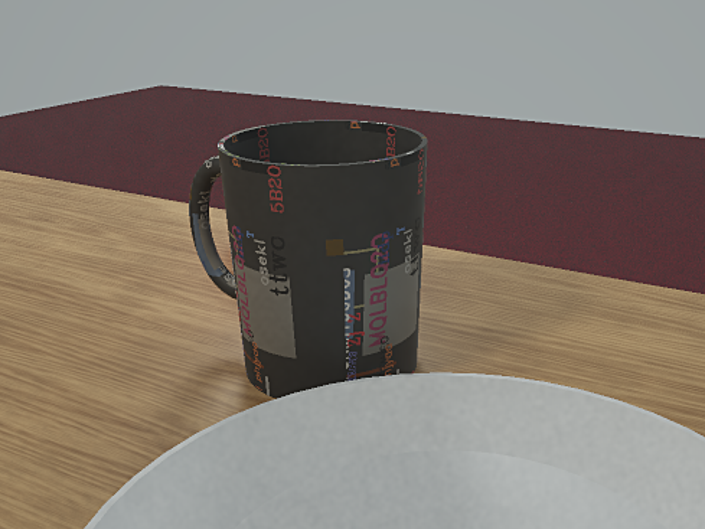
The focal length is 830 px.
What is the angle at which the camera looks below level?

roughly 21°

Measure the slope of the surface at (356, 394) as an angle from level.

roughly 29°

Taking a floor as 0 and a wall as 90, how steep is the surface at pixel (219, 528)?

roughly 22°

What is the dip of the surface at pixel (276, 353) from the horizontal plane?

roughly 88°

